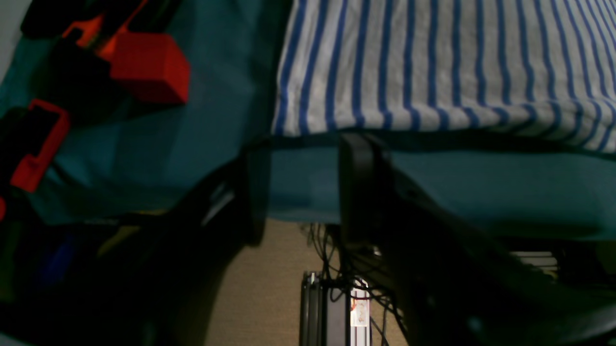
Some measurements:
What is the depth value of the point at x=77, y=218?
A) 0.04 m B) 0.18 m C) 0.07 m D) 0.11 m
B

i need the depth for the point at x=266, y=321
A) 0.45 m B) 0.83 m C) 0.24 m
B

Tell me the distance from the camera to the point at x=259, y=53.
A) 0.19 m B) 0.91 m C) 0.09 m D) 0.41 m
A

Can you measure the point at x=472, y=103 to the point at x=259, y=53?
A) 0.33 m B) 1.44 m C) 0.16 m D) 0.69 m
C

